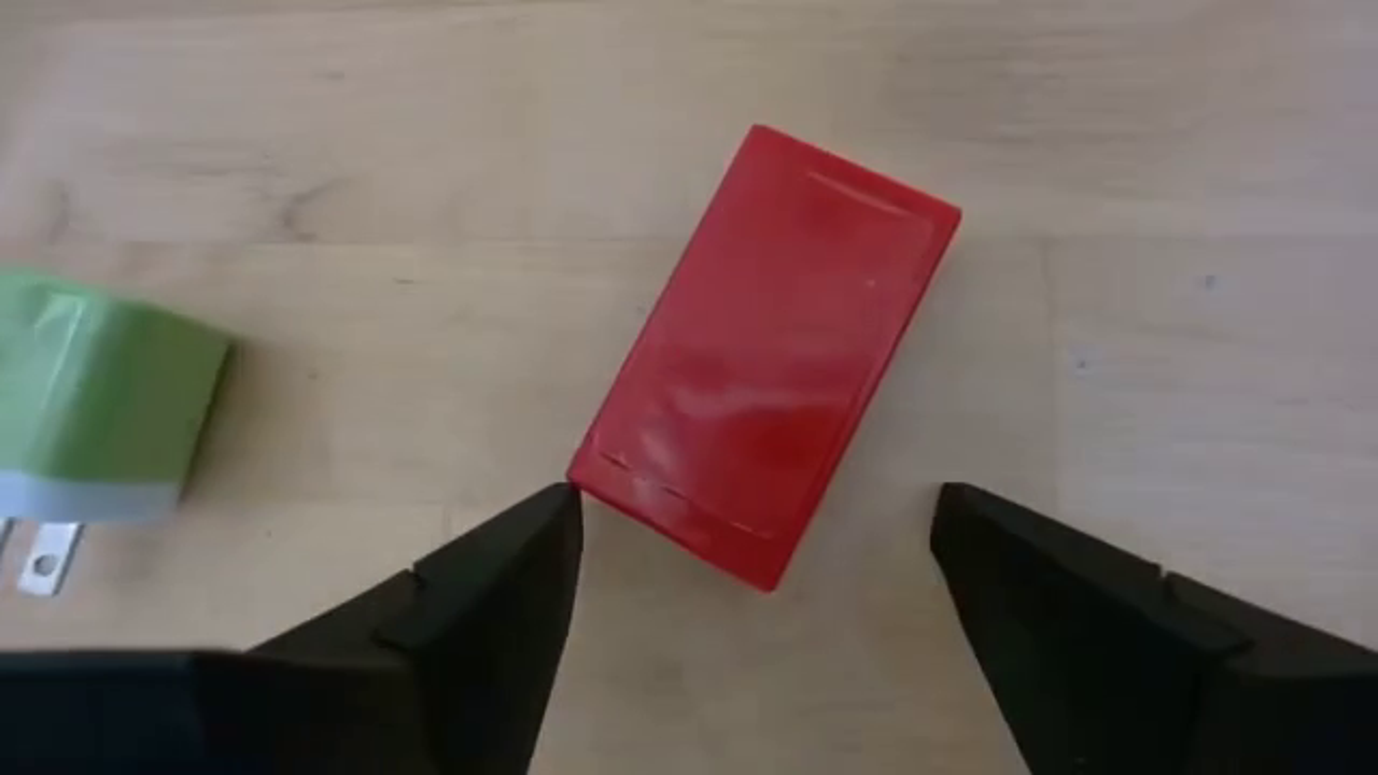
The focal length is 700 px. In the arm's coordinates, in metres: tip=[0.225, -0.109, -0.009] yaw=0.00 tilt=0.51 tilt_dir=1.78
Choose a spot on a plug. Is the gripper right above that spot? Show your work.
Plug: at (97, 414)
Spot straight below the gripper: (758, 511)
Gap right in the image ≈ -0.095 m
Gap up in the image ≈ 0.014 m
Image right, in the arm's axes = (cos(yaw), sin(yaw)) = (cos(0.00), sin(0.00)) = (1.000, 0.000)
Image up, in the arm's axes = (-sin(yaw), cos(yaw)) = (0.000, 1.000)
Move = gap right × image right + gap up × image up = -0.095 × (1.000, 0.000) + 0.014 × (0.000, 1.000) = (-0.095, 0.014) m
Target = tip + move = (0.225, -0.109) + (-0.095, 0.014) = (0.130, -0.095) m
Length of the move = √((-0.095)² + 0.014²) = 0.096 m
Lined up (within 0.02 m)? 0.096 ≥ 0.02, so no
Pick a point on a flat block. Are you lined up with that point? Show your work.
Flat block: at (767, 351)
Spot straight below the gripper: (758, 511)
Gap right in the image ≈ 0.002 m
Gap up in the image ≈ 0.021 m
Image right, in the arm's axes = (cos(yaw), sin(yaw)) = (cos(0.00), sin(0.00)) = (1.000, 0.000)
Image up, in the arm's axes = (-sin(yaw), cos(yaw)) = (0.000, 1.000)
Move = gap right × image right + gap up × image up = 0.002 × (1.000, 0.000) + 0.021 × (0.000, 1.000) = (0.002, 0.021) m
Target = tip + move = (0.225, -0.109) + (0.002, 0.021) = (0.227, -0.088) m
Length of the move = √(0.002² + 0.021²) = 0.021 m
Lined up (within 0.02 m)? 0.021 ≥ 0.02, so no
